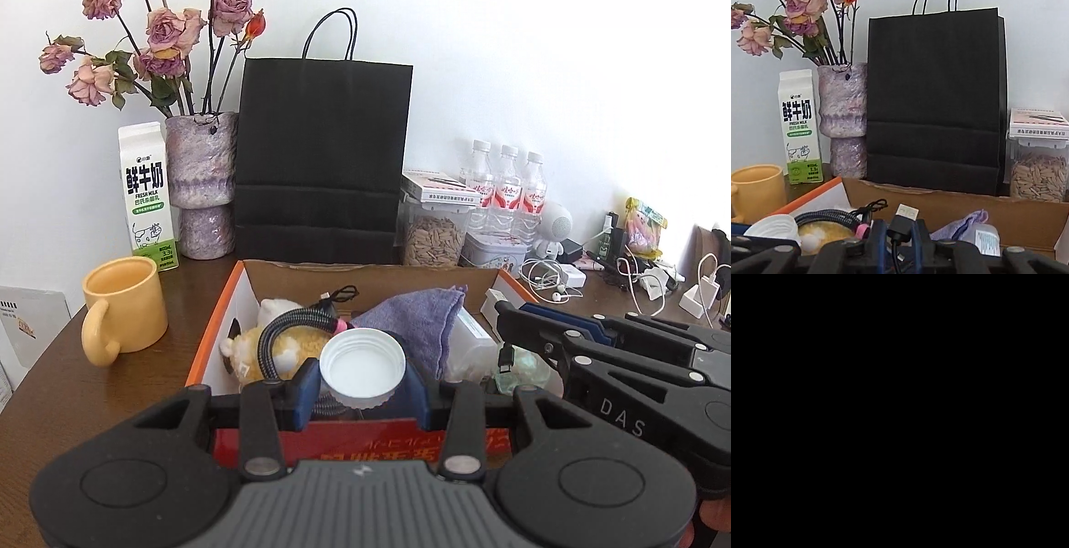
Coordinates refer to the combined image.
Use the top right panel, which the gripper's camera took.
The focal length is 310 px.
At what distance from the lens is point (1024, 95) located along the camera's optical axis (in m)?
0.569

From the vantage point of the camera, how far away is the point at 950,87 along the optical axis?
20.45 inches

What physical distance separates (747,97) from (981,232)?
2.852 feet

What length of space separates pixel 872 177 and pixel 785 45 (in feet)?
1.068

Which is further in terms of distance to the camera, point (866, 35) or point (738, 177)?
point (866, 35)

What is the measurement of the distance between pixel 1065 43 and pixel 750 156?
0.950 m

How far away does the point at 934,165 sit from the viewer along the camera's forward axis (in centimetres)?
55.5

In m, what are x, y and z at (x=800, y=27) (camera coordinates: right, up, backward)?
(-0.179, 0.201, -0.527)

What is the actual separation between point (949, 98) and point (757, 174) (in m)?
0.352

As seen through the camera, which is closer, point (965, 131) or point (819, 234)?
point (819, 234)

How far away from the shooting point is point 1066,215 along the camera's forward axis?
333 millimetres

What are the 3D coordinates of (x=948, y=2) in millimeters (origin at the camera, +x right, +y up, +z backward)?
(95, 268, -579)

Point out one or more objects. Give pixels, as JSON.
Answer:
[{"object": "black USB cable", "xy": [904, 222]}]

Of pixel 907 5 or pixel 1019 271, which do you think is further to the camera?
pixel 907 5

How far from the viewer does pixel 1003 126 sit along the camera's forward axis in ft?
1.658

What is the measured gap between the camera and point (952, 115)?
52.6 cm

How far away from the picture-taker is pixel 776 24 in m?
0.625

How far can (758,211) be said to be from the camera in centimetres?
43.4
